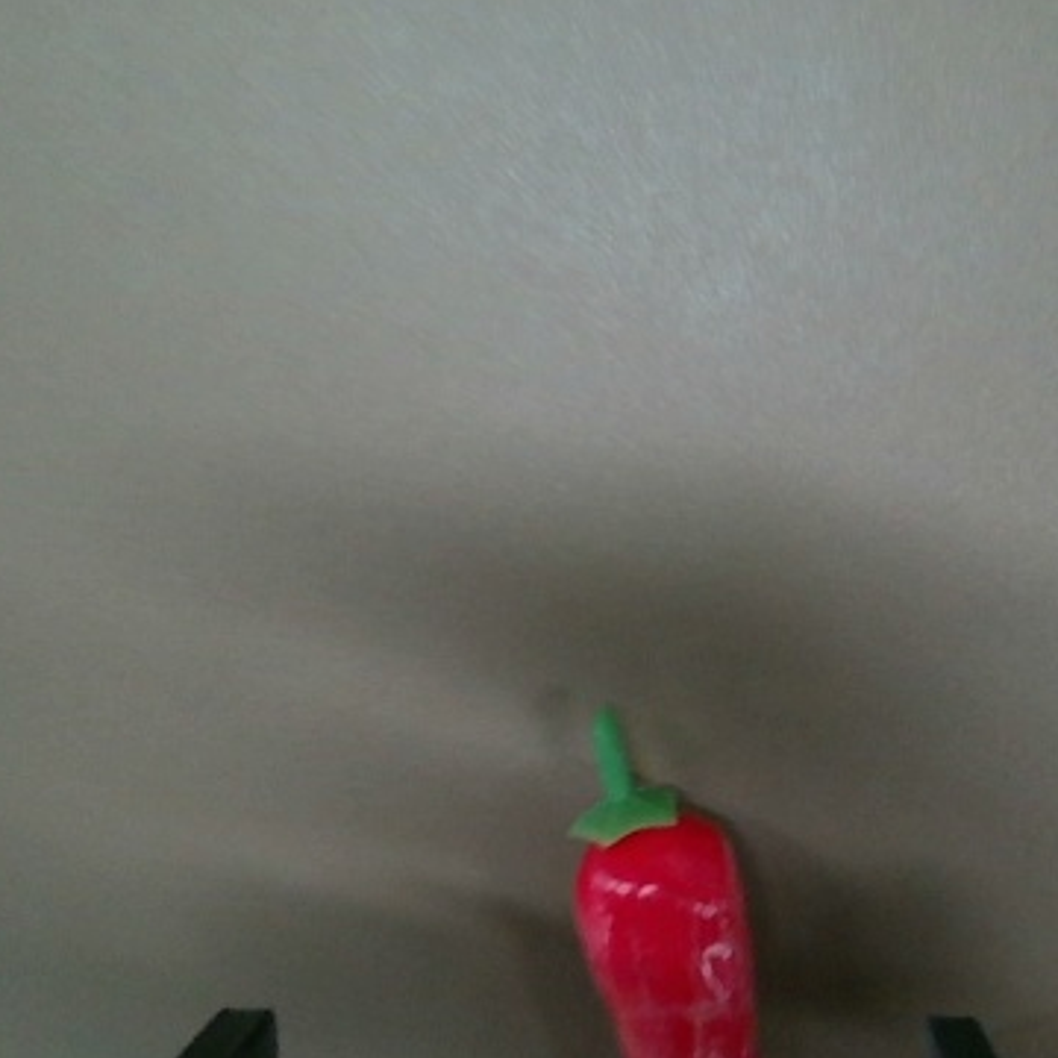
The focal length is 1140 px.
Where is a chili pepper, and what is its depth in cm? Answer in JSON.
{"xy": [671, 1056], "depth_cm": 21.3}
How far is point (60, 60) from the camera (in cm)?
19.7
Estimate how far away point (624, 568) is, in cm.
21.5
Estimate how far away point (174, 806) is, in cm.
22.5
